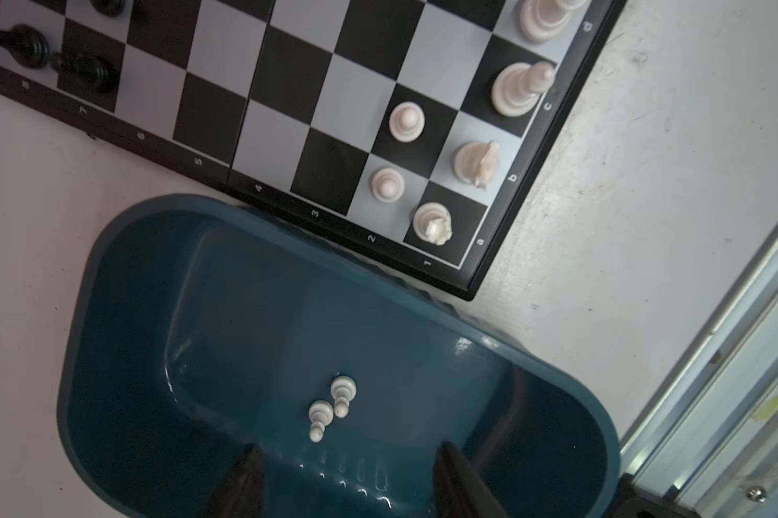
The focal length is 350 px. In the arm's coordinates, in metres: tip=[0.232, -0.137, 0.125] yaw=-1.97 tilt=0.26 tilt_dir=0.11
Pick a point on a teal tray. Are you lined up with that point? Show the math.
Teal tray: at (222, 313)
Where the gripper would land: (366, 314)
Offset right in the picture ≈ -0.089 m
Offset up in the picture ≈ -0.004 m
Picture right, in the arm's axes = (cos(yaw), sin(yaw)) = (cos(-1.97), sin(-1.97)) = (-0.389, -0.921)
Picture up, in the arm's axes = (-sin(yaw), cos(yaw)) = (0.921, -0.389)
Move = offset right × picture right + offset up × picture up = -0.089 × (-0.389, -0.921) + (-0.004) × (0.921, -0.389) = (0.031, 0.084) m
New position = tip + move = (0.232, -0.137) + (0.031, 0.084) = (0.263, -0.053) m
Distance to move = √(0.031² + 0.084²) = 0.090 m
Lined up (within 0.02 m)? 0.090 ≥ 0.02, so no
